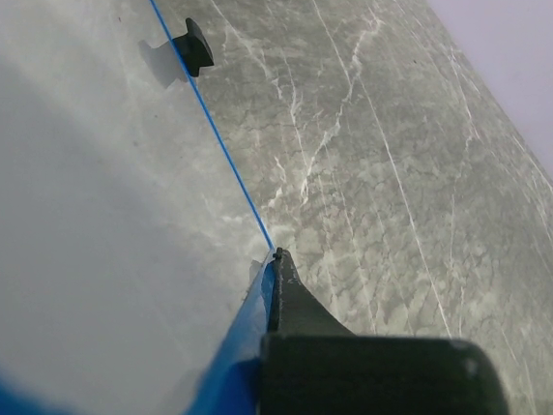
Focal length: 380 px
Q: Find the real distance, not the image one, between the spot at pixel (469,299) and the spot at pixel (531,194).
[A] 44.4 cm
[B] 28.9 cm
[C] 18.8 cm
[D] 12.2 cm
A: B
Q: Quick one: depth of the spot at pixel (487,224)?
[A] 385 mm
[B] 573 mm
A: A
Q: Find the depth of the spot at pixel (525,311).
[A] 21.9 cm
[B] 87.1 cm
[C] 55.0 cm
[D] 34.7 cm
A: D
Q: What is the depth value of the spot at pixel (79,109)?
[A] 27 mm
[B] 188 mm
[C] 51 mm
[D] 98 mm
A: B
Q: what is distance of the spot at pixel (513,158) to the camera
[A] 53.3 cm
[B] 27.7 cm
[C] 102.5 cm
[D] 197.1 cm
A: A
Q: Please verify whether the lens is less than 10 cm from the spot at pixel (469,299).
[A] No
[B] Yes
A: A
